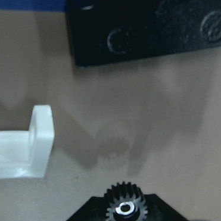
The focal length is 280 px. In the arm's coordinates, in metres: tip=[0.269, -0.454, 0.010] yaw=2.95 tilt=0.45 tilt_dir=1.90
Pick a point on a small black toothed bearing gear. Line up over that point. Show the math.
Small black toothed bearing gear: pixel (126, 211)
Going straight down, the gripper lands at: (114, 185)
Gap right in the image ≈ -0.002 m
Gap up in the image ≈ 0.012 m (measured in the arm's xy plane; from this camera angle, the point appears below the landing spot)
Image right, in the arm's axes = (cos(yaw), sin(yaw)) = (cos(2.95), sin(2.95)) = (-0.982, 0.190)
Image up, in the arm's axes = (-sin(yaw), cos(yaw)) = (-0.190, -0.982)
Move = gap right × image right + gap up × image up = -0.002 × (-0.982, 0.190) + 0.012 × (-0.190, -0.982) = (0.000, -0.012) m
New position = tip + move = (0.269, -0.454) + (0.000, -0.012) = (0.269, -0.466) m
Length of the move = √(0.000² + (-0.012)²) = 0.012 m
Already lined up (within 0.02 m)? 0.012 < 0.02, so yes
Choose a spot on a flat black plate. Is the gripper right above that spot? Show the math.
Flat black plate: pixel (162, 13)
Going straight down, the gripper lands at: (114, 185)
Gap right in the image ≈ 0.017 m
Gap up in the image ≈ 0.105 m
Image right, in the arm's axes = (cos(yaw), sin(yaw)) = (cos(2.95), sin(2.95)) = (-0.982, 0.190)
Image up, in the arm's axes = (-sin(yaw), cos(yaw)) = (-0.190, -0.982)
Move = gap right × image right + gap up × image up = 0.017 × (-0.982, 0.190) + 0.105 × (-0.190, -0.982) = (-0.037, -0.100) m
New position = tip + move = (0.269, -0.454) + (-0.037, -0.100) = (0.232, -0.554) m
Length of the move = √((-0.037)² + (-0.100)²) = 0.107 m
Lined up (within 0.02 m)? 0.107 ≥ 0.02, so no
